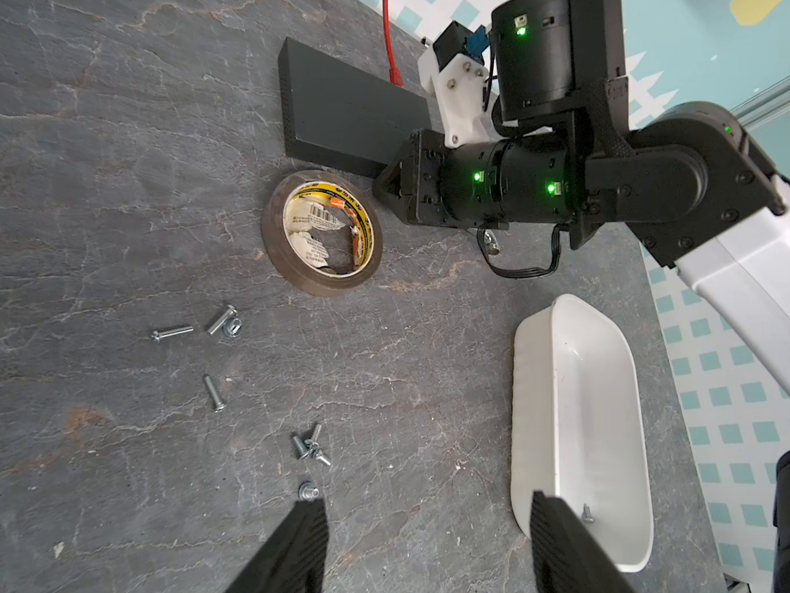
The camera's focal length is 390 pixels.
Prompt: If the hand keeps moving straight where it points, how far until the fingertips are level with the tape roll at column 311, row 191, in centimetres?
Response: 26.8 centimetres.

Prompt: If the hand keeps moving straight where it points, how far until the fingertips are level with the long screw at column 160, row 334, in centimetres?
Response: 14.7 centimetres.

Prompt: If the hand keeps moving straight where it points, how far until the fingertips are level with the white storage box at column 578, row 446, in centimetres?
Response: 27.8 centimetres.

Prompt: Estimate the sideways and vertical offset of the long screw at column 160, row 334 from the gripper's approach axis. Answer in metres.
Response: Left 0.165 metres and down 0.038 metres.

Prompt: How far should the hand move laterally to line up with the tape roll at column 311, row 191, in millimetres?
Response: Left 93 millimetres.

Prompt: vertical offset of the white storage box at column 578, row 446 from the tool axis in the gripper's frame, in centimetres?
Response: Down 26.1 centimetres.

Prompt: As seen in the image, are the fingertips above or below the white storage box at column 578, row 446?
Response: Below.

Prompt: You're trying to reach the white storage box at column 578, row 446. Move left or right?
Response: Right.

